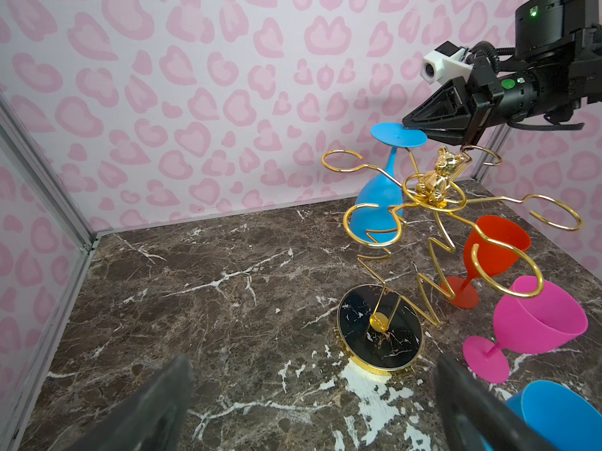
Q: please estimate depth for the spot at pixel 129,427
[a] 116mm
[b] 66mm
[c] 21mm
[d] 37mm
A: b
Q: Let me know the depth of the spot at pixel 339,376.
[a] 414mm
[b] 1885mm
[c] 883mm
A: a
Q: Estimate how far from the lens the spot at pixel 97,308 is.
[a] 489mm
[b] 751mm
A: a
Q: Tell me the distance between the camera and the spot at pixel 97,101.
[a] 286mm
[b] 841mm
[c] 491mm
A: c
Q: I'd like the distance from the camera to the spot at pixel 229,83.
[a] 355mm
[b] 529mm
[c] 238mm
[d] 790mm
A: b
